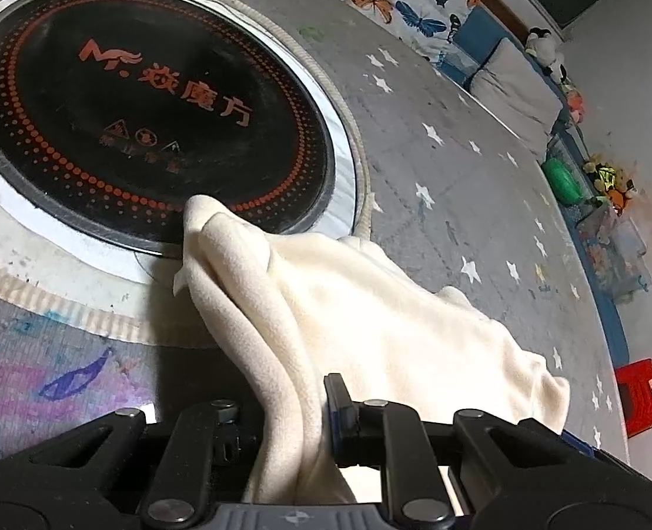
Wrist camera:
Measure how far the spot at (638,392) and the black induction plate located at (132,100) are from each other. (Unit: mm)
1951
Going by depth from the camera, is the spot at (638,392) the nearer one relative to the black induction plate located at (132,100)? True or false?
false
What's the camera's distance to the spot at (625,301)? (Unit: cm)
185.7
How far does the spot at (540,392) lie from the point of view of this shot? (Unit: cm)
25.6
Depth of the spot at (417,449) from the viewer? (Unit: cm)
8.0
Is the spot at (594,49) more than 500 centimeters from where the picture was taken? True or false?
false
